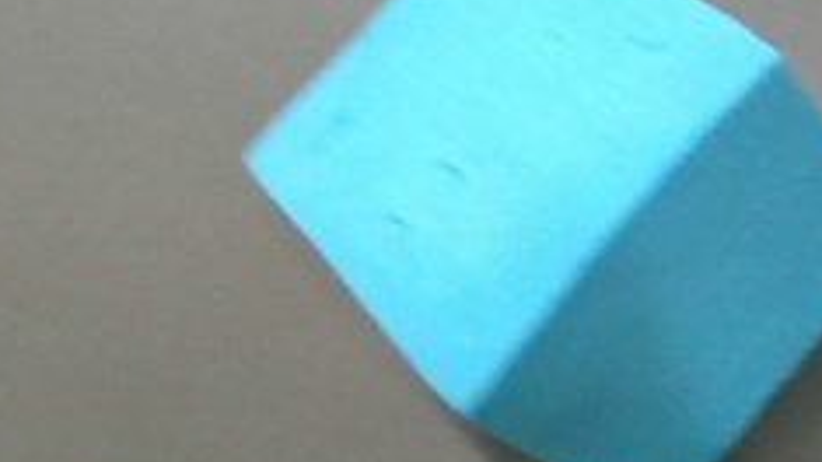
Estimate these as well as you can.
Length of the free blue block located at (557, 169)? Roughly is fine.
0.08 meters, roughly.
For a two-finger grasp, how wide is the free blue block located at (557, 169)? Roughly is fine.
Something like 0.06 meters.
